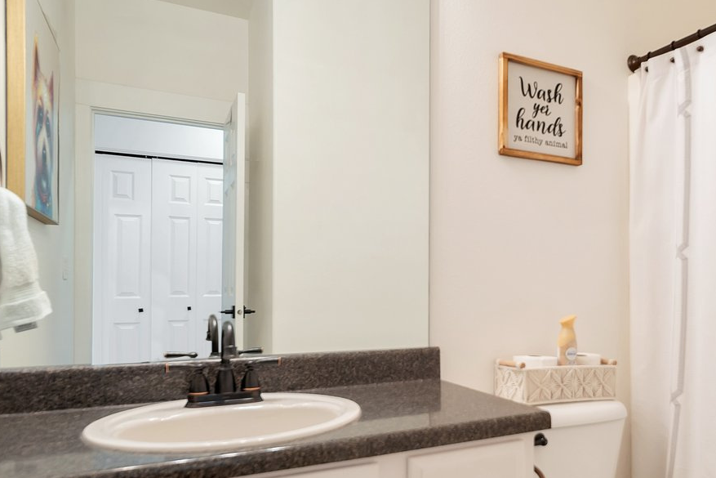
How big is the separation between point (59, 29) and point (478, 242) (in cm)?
110

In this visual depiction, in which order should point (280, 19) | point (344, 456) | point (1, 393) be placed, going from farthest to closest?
point (280, 19)
point (1, 393)
point (344, 456)

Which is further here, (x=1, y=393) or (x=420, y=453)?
(x=1, y=393)

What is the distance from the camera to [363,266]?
164 cm

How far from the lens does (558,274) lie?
182cm

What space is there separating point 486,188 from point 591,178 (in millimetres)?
413

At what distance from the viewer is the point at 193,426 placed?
4.31 feet

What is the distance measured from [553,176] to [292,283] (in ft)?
2.93

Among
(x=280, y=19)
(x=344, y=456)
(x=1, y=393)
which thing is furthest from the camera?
(x=280, y=19)

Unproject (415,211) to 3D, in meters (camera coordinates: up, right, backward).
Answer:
(0.07, 0.19, -1.69)

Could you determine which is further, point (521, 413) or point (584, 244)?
point (584, 244)

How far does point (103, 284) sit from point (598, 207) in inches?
56.4

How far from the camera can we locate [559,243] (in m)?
1.83

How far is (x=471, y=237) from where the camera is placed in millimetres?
1752

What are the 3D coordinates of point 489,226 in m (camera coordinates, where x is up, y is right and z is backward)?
(0.04, 0.42, -1.77)

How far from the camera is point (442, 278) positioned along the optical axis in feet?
5.63

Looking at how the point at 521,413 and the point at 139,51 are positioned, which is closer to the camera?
the point at 521,413

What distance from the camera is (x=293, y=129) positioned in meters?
1.64

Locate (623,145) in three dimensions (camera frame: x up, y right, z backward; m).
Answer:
(0.33, 0.95, -1.95)

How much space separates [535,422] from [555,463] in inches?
18.3

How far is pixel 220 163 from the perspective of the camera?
5.24 feet

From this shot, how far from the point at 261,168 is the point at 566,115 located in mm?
968

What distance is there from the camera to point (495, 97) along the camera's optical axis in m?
1.81
